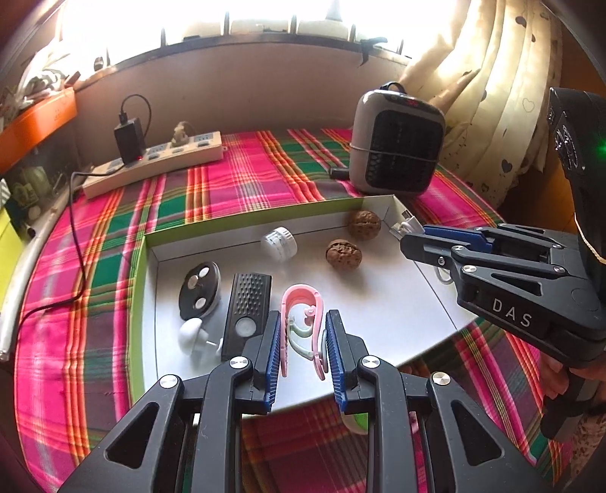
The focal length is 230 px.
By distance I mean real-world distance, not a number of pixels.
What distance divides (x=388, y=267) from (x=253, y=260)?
11.9cm

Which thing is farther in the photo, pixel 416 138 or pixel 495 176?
pixel 495 176

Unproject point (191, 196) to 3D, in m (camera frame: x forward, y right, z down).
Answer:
(0.252, -0.133, -0.074)

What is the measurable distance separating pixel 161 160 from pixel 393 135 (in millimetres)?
314

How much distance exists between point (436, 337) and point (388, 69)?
1.892 feet

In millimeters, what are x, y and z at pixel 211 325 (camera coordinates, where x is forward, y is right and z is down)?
(153, -65, 48)

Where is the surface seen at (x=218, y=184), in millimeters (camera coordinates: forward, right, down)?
(273, -107, -94)

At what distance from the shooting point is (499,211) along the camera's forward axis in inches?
26.60

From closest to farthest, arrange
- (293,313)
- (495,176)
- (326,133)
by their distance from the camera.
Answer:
(293,313) → (326,133) → (495,176)

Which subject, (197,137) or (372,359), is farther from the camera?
(197,137)

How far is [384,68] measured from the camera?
1.290 feet

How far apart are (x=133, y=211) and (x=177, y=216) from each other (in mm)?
75

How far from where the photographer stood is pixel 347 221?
22.5 centimetres

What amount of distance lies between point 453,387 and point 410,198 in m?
0.273

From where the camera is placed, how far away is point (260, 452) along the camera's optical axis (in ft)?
0.334

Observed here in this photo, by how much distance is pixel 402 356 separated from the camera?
0.485ft

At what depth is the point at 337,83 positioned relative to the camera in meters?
0.411

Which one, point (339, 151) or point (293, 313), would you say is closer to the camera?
point (293, 313)

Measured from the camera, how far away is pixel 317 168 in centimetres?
31.7

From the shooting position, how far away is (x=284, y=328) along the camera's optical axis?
0.356ft

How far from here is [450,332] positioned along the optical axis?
161 millimetres

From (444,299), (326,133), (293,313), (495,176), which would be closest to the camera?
(293,313)

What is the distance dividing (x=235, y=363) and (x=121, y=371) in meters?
0.126
